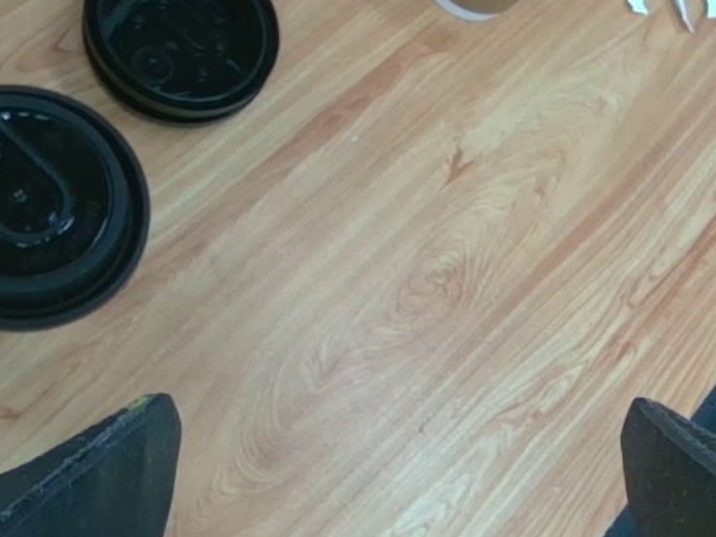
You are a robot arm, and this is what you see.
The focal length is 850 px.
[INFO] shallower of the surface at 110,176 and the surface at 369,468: the surface at 110,176
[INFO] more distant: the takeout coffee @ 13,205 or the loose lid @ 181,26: the loose lid
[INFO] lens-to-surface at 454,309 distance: 46 centimeters
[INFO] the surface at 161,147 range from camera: 43 centimeters
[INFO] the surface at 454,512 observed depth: 43 centimeters
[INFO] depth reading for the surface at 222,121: 44 centimeters
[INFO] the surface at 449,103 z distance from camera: 48 centimeters
